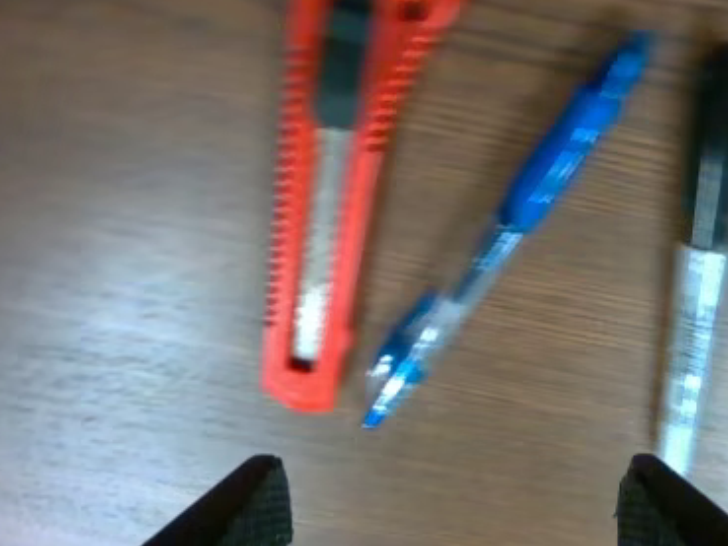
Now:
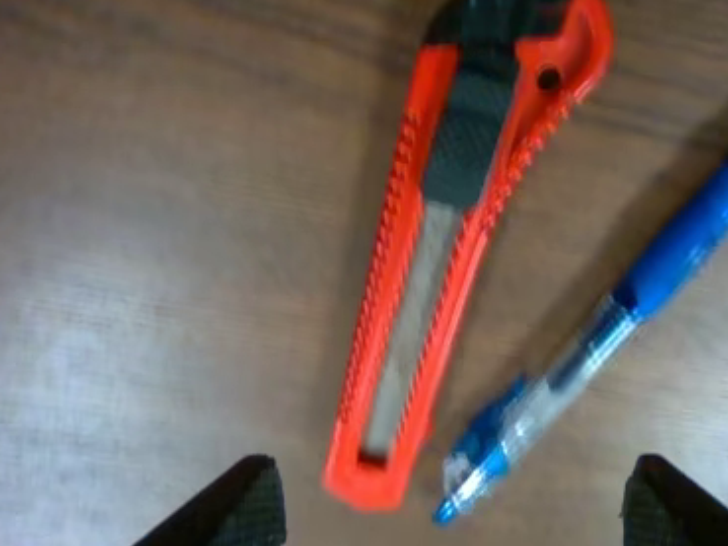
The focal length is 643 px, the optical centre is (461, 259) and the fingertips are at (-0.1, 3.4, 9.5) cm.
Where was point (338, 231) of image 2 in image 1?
[252, 155]
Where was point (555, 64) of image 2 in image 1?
out of view
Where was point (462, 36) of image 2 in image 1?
out of view
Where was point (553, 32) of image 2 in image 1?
out of view
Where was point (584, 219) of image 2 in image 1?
[466, 140]
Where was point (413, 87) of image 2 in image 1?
[294, 23]
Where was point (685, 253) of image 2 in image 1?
[556, 173]
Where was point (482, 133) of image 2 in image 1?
[358, 62]
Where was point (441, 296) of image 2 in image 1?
[345, 215]
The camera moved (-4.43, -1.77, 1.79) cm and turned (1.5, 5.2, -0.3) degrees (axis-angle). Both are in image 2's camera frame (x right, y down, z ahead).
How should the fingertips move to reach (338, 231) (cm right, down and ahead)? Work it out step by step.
Match in image 1: (252, 155)
Lens distortion: small
Corrected for the turn = (252, 155) rotated by (-1.5, -5.2, 0.3) degrees = (187, 168)
Shift in x = 187 - 338 = -151 px
Pixels from centre = 187 - 461 = -274 px
Depth = (focal length · move right - pixels from centre · move ahead) / shift = (643 · (-4.43) - (-274) · 1.79) / (-151) = (-2848.49 - (-490.46)) / (-151) = -2358.03 / (-151) = 15.6 cm
Right of the camera = (x - centre x) · depth / focal length = (338 - 461) · 15.6 / 643 = -3.0 cm
Down from the camera = (y - centre y) · depth / focal length = (231 - 259) · 15.6 / 643 = -0.7 cm
From the fingertips = (right, down, depth) - fingertips = (-3.0, -0.7, 15.6) - (-0.1, 3.4, 9.5) = (-2.9, -4.1, 6.1) cm
Between the fingers? no
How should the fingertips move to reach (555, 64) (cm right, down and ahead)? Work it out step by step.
Match in image 1: out of view, so can't triangulate
Depth ≈ 13.3 cm
Right of the camera = (x - centre x) · depth / focal length = (555 - 461) · 13.3 / 643 = 1.9 cm
Down from the camera = (y - centre y) · depth / focal length = (64 - 259) · 13.3 / 643 = -4.0 cm
From the fingertips = (right, down, depth) - fingertips = (1.9, -4.0, 13.3) - (-0.1, 3.4, 9.5) = (2.0, -7.4, 3.8) cm
Between the fingers? no
